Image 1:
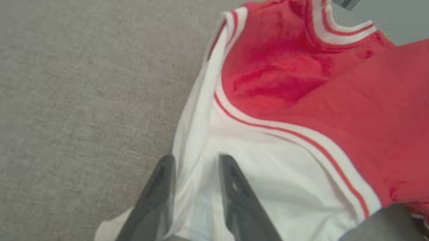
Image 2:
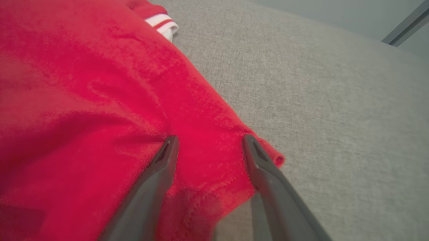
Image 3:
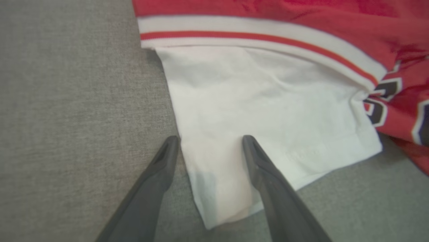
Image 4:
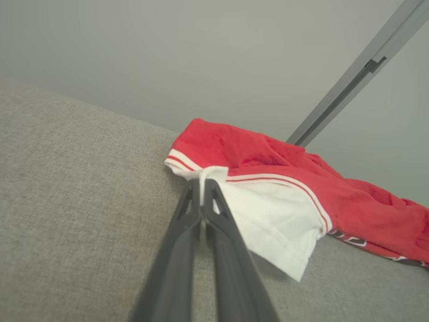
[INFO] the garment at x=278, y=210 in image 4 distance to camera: 157 millimeters.
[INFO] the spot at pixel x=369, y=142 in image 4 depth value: 591 millimeters.
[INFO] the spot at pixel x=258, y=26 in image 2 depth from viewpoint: 138 millimeters.
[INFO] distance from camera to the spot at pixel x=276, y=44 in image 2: 129 millimeters.
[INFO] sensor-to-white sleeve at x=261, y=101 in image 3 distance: 114 millimeters.
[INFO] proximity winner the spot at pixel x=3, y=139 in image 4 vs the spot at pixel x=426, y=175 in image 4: The spot at pixel x=3, y=139 in image 4.
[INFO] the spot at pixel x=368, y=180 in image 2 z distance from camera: 84 millimeters.
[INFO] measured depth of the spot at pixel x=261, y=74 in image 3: 114 millimeters.
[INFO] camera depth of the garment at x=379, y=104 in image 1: 150 millimeters.
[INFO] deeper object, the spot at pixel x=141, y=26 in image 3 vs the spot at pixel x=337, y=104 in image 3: The spot at pixel x=337, y=104 in image 3.
